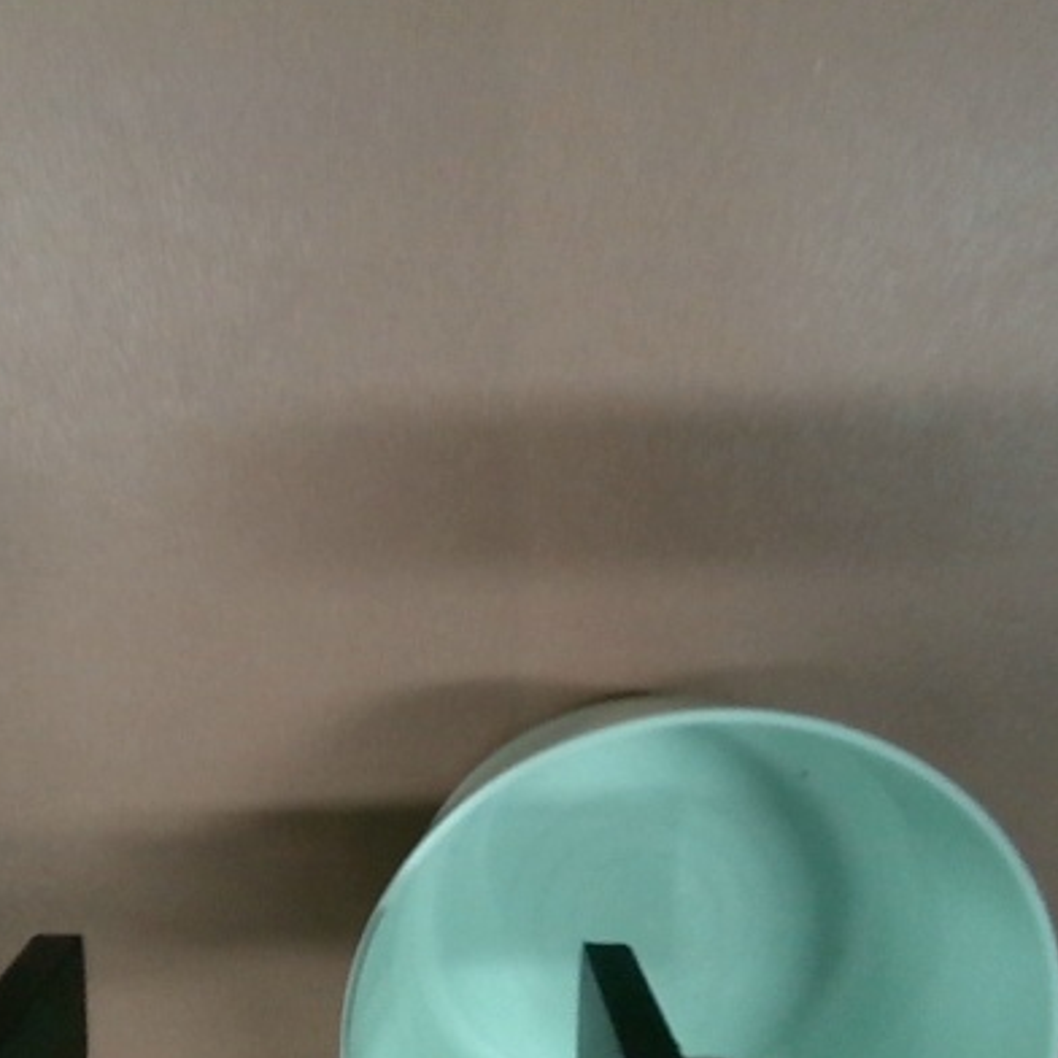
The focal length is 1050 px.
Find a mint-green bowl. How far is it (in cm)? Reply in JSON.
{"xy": [835, 921], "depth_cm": 21.3}
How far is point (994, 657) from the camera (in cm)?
20.5
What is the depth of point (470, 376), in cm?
19.2
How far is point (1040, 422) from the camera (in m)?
0.195
